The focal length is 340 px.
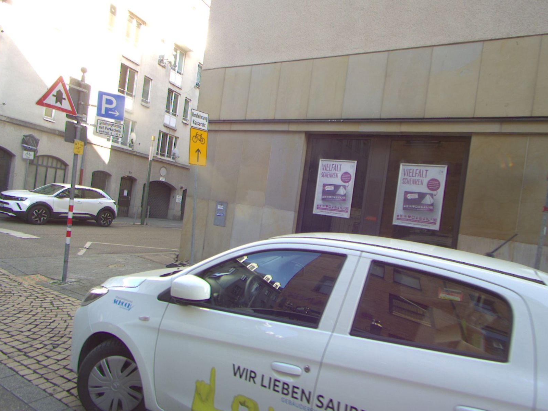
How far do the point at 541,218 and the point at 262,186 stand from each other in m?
3.94

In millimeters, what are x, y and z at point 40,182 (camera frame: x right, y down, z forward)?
(-10453, -979, 15474)

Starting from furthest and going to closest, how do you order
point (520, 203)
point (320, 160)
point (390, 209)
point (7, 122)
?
point (7, 122), point (320, 160), point (390, 209), point (520, 203)

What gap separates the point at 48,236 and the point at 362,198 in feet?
29.5

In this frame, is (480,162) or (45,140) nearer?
(480,162)

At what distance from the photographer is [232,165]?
6264mm

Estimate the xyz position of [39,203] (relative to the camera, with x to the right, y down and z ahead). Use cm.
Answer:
(-836, -6, 1230)

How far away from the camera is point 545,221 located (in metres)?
3.90

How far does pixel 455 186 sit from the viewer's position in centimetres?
451

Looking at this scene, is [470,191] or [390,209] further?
[390,209]

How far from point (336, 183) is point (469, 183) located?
73.0 inches

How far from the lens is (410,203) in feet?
15.8

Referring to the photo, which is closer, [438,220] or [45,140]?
[438,220]

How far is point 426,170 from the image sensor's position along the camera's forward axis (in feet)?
15.6

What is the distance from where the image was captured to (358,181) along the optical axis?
5.23m

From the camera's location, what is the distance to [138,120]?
1945 centimetres

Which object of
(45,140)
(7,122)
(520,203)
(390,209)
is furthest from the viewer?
(45,140)

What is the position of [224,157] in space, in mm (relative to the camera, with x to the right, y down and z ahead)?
(-905, -851, 6321)

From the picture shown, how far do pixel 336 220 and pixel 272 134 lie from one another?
6.01 ft

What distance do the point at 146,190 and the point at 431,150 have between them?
15600 millimetres

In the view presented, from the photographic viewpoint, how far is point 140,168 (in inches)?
786

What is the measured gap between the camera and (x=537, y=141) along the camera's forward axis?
4.01m

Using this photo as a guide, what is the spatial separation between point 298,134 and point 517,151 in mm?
3031
